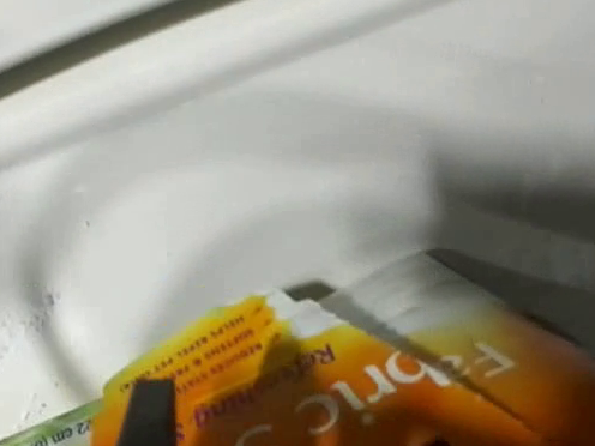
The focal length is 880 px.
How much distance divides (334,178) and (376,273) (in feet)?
0.120

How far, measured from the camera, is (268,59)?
0.299 metres

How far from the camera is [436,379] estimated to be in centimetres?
21.4

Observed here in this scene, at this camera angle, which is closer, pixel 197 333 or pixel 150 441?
pixel 150 441

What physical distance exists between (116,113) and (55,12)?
3.6 centimetres

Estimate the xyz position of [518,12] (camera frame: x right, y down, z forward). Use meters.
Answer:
(0.076, -0.072, 0.317)

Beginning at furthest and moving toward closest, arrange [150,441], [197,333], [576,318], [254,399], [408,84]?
[576,318] → [408,84] → [197,333] → [254,399] → [150,441]

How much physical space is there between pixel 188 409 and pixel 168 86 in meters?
0.119

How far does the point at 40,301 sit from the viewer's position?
0.905 feet

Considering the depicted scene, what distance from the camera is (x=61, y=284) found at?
0.910ft

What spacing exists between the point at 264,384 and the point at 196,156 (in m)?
0.092

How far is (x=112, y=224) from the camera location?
280 mm

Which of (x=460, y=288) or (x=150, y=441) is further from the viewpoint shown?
(x=460, y=288)

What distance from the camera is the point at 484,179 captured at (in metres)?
0.322

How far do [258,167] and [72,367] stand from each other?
0.090m

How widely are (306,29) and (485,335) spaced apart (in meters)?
0.128

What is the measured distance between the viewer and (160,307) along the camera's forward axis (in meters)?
0.289

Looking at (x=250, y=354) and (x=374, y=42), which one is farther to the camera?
(x=374, y=42)

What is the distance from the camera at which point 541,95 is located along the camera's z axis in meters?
0.324

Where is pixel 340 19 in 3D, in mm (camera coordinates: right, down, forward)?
(14, -69, 310)

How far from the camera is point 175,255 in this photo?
0.946 feet

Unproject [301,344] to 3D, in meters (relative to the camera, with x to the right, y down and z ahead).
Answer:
(0.001, 0.033, 0.232)

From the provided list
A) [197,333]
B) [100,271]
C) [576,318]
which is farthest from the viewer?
[576,318]
